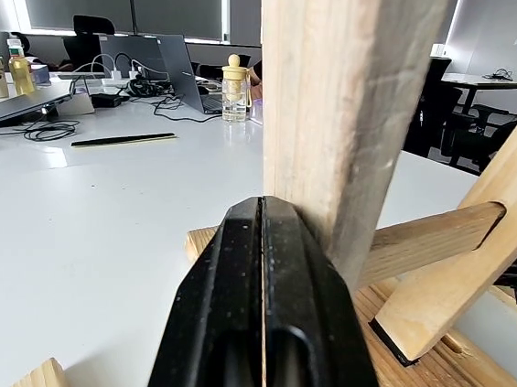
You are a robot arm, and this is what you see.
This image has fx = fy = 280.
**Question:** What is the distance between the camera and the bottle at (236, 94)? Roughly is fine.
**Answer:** The depth is 83 cm.

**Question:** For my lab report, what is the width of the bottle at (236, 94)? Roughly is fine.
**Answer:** Looks like 8 cm.

